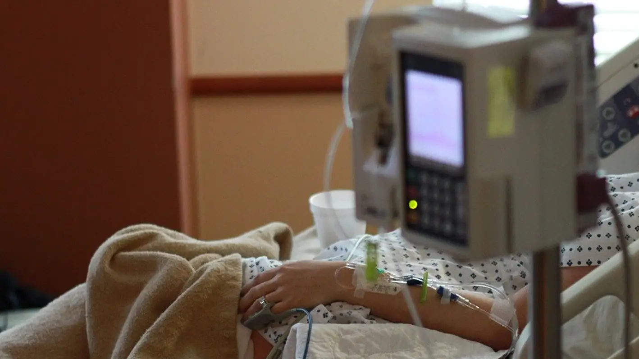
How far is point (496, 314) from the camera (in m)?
2.24
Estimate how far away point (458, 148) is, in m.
1.53
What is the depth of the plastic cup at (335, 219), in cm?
289.9
